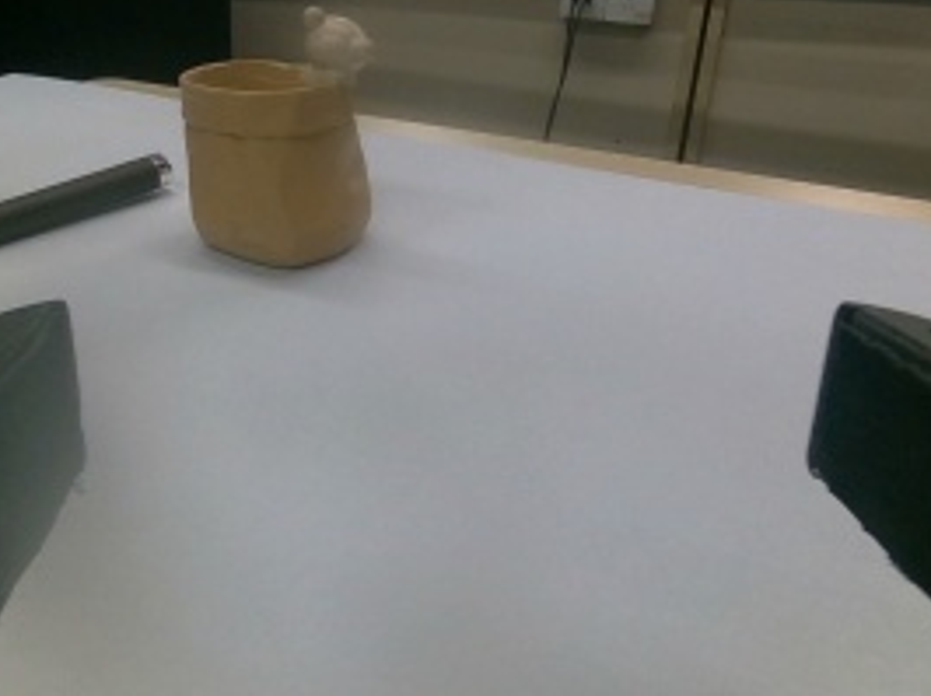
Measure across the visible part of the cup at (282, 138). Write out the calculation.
Actual size ≈ 7.5 cm
Edges: (187, 138), (358, 138)
Apparent size = 358 - 187 = 171 px
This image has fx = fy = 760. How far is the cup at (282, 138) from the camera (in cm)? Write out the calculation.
Distance from the camera = focal length · actual size / apparent size = 760 · 7.5 / 171 = 33.3 cm
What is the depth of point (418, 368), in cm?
26.9
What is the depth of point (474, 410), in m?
0.249
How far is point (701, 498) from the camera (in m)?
0.212
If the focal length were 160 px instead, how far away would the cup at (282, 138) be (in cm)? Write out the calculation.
Distance from the camera = focal length · actual size / apparent size = 160 · 7.5 / 171 = 7.0 cm
